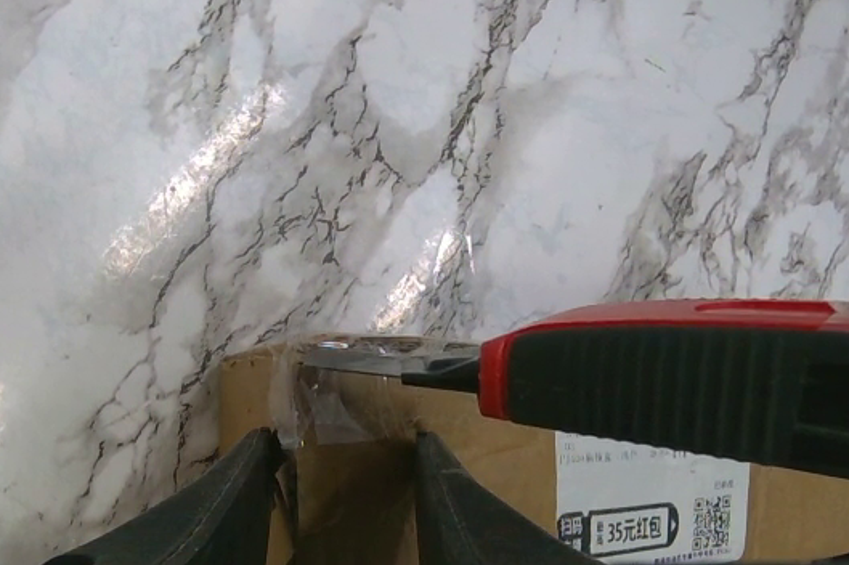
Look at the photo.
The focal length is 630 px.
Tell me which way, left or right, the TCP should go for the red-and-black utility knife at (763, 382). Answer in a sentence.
To center on the red-and-black utility knife at (763, 382), the arm must translate right.

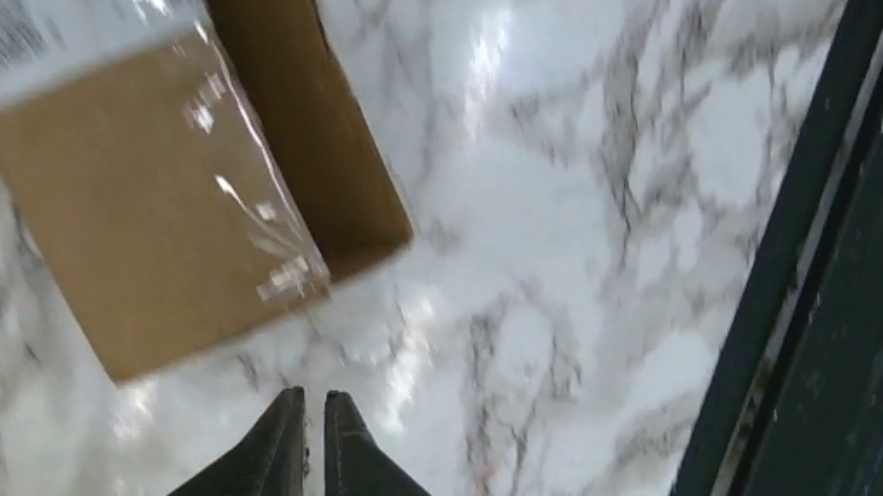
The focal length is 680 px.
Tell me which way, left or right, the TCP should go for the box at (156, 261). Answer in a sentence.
To center on the box at (156, 261), the arm must translate left.

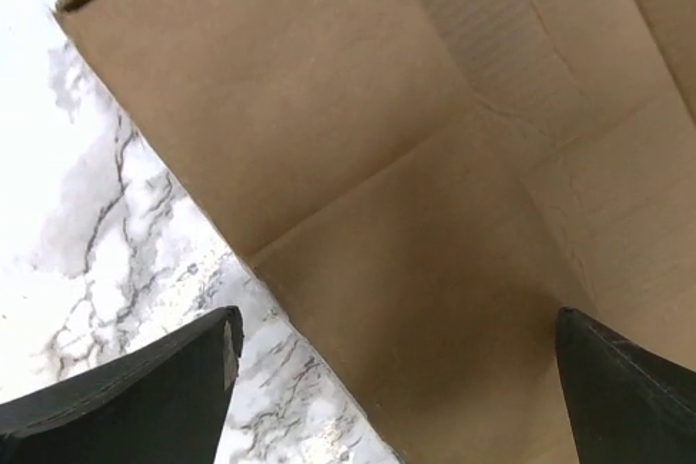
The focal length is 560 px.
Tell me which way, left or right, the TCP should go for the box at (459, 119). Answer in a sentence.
To center on the box at (459, 119), the arm must translate right.

